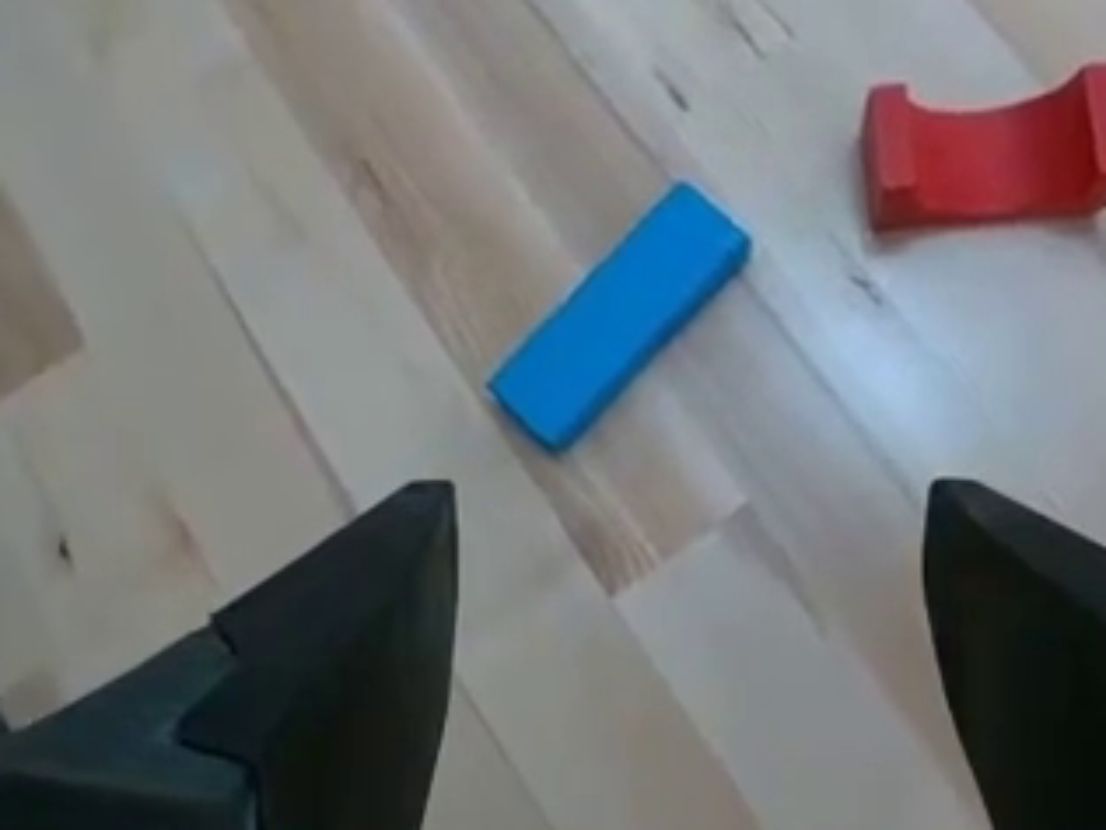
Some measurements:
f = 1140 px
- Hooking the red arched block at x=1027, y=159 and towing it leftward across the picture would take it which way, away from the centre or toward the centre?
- Toward the centre
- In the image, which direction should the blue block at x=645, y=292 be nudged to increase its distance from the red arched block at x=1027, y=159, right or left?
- Left
